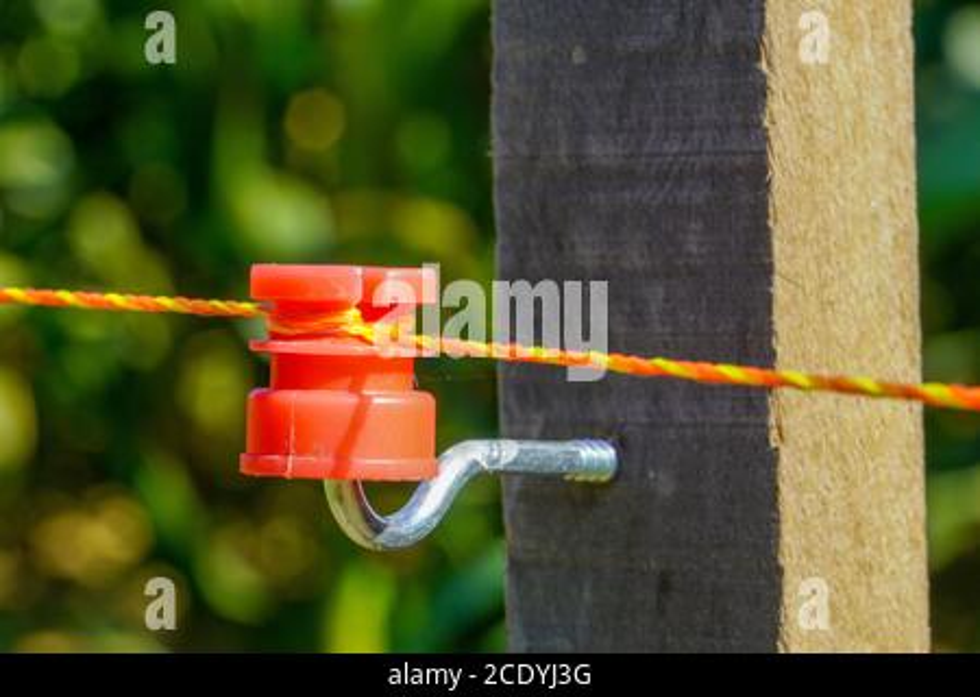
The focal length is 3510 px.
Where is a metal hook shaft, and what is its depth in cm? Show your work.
Location: (458, 478)
Opposite edges: (338, 521), (608, 443)
Apparent span = sqrt((608 - 338)**2 + (521 - 443)**2) = 281 px
Real span ~ 5.6 cm
Distance = focal length * real span / apparent span = 3510 * 5.6 / 281 = 70.0 cm
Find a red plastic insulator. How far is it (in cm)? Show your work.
Location: (338, 380)
Opposite edges: (329, 266), (347, 478)
Apparent span = sqrt((347 - 329)**2 + (478 - 266)**2) = 213 px
Real span ~ 4.0 cm
Distance = focal length * real span / apparent span = 3510 * 4.0 / 213 = 65.9 cm
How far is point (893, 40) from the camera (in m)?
0.725
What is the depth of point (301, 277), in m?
0.666
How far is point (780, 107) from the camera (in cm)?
69.2
